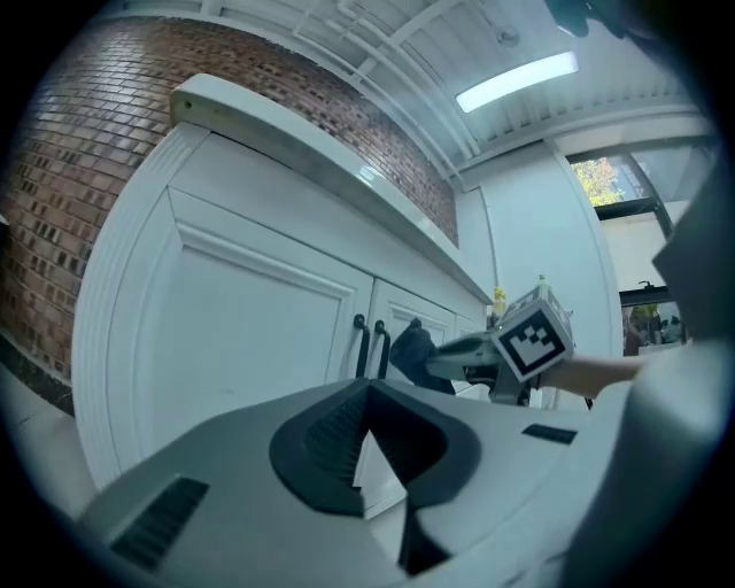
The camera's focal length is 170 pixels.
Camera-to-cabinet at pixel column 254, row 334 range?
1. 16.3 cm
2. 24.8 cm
1

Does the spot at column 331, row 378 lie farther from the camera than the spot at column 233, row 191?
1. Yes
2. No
1

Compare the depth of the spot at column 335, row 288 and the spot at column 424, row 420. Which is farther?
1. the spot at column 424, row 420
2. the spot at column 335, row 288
2

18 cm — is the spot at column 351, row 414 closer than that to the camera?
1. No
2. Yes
2

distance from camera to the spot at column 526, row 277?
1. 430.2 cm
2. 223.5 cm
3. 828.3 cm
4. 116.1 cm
4

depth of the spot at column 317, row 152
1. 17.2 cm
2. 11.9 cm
1

